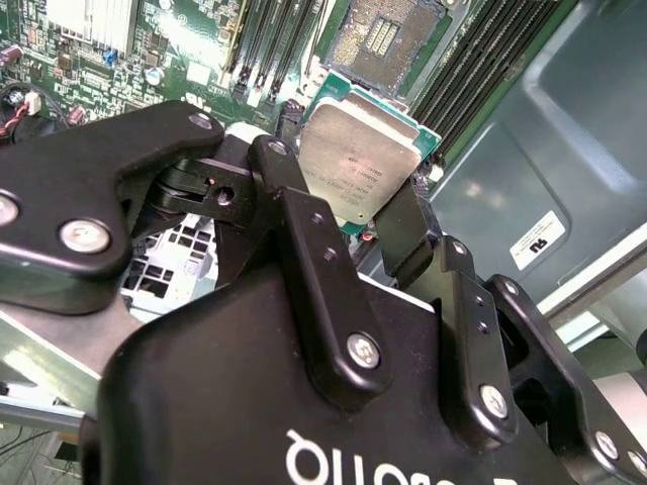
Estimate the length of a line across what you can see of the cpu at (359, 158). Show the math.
True span ≈ 4.4 cm
Edge pixels: (304, 123), (402, 185)
Span in pixels = sqrt((402 - 304)^2 + (185 - 123)^2) = 116 px
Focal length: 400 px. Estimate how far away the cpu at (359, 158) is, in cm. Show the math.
Depth = focal length * true span / span in pixels = 400 * 4.4 / 116 = 15.2 cm
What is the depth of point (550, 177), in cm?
20.4
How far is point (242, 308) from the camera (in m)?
0.071
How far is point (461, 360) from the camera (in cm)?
8.1
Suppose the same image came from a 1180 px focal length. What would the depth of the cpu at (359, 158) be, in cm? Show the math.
Depth = focal length * true span / span in pixels = 1180 * 4.4 / 116 = 44.8 cm
